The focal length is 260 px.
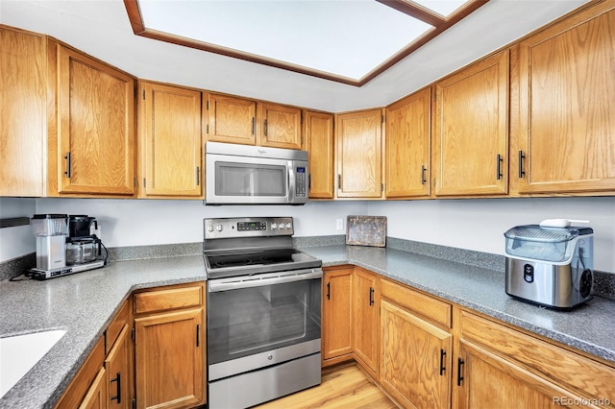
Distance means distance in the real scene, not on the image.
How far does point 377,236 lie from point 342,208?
449mm

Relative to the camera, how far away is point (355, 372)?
2088 millimetres

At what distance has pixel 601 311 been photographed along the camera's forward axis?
3.54 ft

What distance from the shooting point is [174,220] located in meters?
2.12

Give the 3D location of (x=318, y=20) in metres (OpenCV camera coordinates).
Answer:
(0.05, -0.87, 1.23)

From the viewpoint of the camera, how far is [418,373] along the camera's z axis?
1.52 m

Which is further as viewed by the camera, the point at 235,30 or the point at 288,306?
the point at 288,306

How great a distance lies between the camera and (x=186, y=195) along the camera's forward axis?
1895 millimetres

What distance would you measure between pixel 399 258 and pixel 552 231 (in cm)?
107

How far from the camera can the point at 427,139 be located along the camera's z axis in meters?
1.85

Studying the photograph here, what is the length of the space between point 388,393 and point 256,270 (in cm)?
122

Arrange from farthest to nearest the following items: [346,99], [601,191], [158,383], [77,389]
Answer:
1. [346,99]
2. [158,383]
3. [601,191]
4. [77,389]

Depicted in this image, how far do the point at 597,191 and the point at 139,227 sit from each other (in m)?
2.67

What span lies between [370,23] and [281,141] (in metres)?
1.11

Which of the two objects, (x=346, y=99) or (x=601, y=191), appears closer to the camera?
(x=601, y=191)

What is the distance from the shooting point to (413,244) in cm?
234

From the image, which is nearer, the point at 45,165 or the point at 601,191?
the point at 601,191

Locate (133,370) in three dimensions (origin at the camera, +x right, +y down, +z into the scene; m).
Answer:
(-0.98, 0.93, 1.46)

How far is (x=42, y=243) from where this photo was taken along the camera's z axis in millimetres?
1474

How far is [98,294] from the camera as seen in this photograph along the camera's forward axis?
4.15 ft

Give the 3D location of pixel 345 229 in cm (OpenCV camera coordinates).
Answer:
(40, 27, 274)

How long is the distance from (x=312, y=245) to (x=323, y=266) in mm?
638

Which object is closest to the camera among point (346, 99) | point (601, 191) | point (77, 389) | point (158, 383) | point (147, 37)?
point (77, 389)
